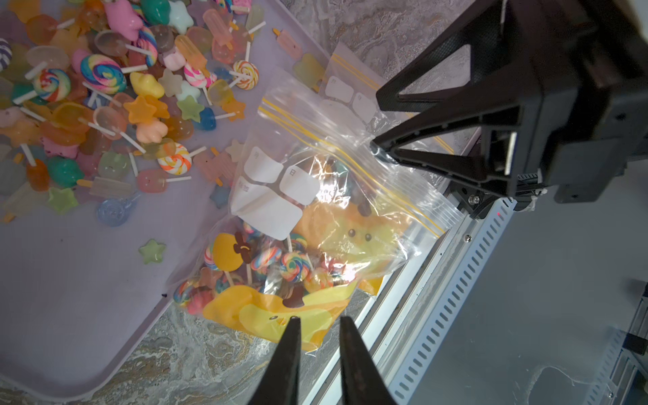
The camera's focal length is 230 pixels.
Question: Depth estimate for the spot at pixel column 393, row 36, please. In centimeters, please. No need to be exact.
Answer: 29 centimeters

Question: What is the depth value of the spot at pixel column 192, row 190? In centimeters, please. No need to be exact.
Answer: 22 centimeters

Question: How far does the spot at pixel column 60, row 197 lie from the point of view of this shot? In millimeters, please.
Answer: 186 millimeters

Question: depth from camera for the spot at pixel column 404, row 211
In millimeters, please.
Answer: 181 millimeters

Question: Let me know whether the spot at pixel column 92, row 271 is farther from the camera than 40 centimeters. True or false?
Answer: False

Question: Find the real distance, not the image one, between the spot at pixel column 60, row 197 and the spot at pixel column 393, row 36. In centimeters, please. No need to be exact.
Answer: 37 centimeters

